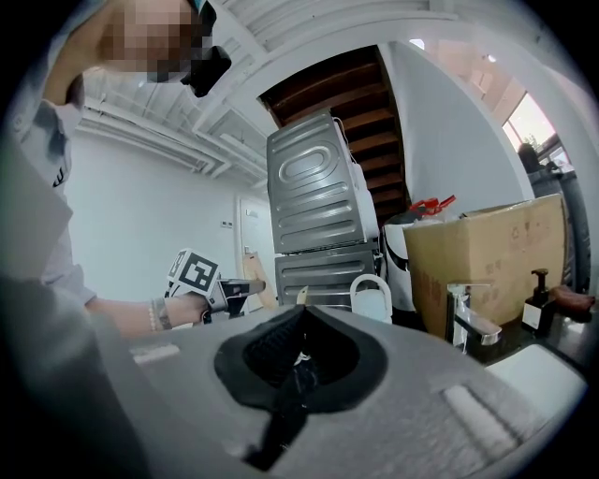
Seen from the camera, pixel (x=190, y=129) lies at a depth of 125.7cm.
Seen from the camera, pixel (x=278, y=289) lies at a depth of 74.2cm.
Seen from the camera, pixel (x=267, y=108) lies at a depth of 118.2cm.
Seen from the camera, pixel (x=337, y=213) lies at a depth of 63.0cm.
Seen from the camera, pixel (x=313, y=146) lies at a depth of 71.2cm.
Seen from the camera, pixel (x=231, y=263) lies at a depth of 205.3cm.
